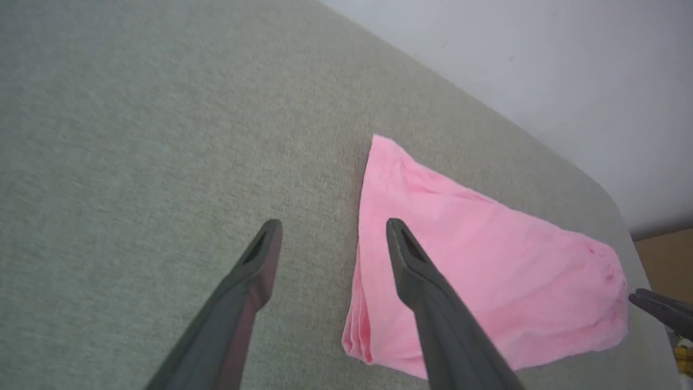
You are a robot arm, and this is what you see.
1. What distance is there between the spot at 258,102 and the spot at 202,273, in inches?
5.3
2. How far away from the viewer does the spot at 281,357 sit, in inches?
6.6
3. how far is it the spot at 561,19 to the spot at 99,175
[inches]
25.5
